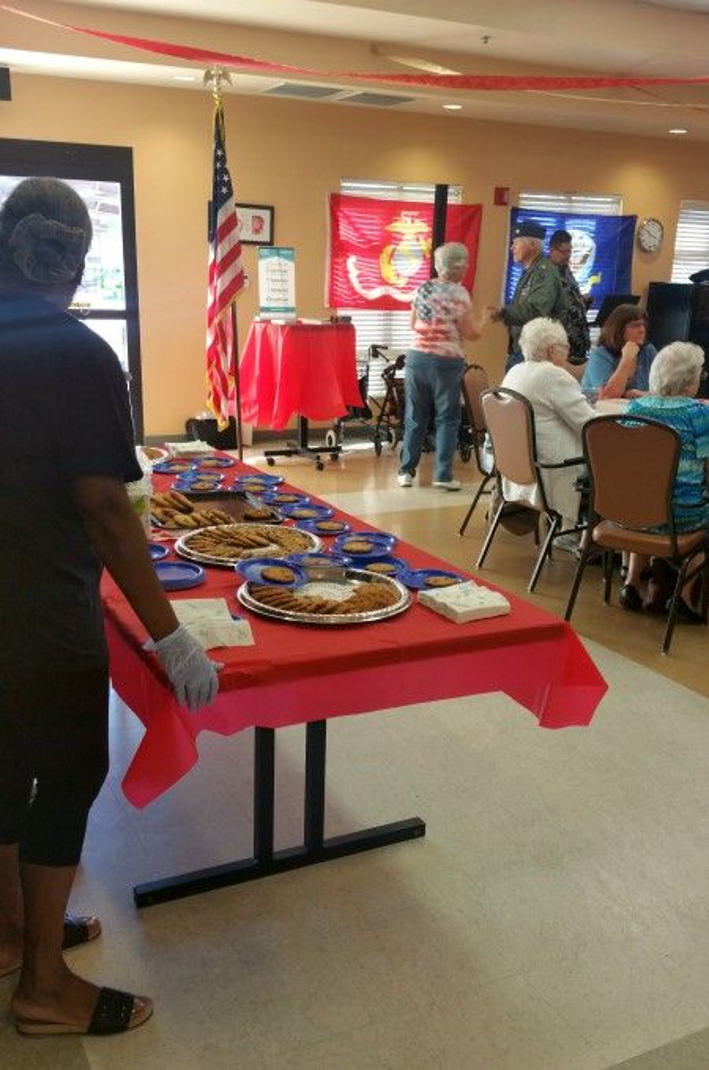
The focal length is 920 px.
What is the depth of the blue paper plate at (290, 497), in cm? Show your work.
Edge pixels: (264, 499), (309, 494)
Real span ≈ 13.1 cm
Span in pixels = √((309 - 264)² + (499 - 494)²) = 45 px
Distance = focal length · real span / span in pixels = 920 · 13.1 / 45 = 267.8 cm
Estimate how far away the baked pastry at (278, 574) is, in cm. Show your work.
Edge pixels: (260, 572), (296, 576)
Real span ≈ 7.5 cm
Span in pixels = √((296 - 260)² + (576 - 572)²) = 36 px
Distance = focal length · real span / span in pixels = 920 · 7.5 / 36 = 191.7 cm
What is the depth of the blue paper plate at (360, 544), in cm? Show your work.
Edge pixels: (332, 548), (395, 543)
Real span ≈ 15.2 cm
Span in pixels = √((395 - 332)² + (548 - 543)²) = 63 px
Distance = focal length · real span / span in pixels = 920 · 15.2 / 63 = 222.0 cm
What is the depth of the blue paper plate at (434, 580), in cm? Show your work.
Edge pixels: (396, 578), (464, 578)
Real span ≈ 14.7 cm
Span in pixels = 464 - 396 = 68 px
Distance = focal length · real span / span in pixels = 920 · 14.7 / 68 = 198.9 cm
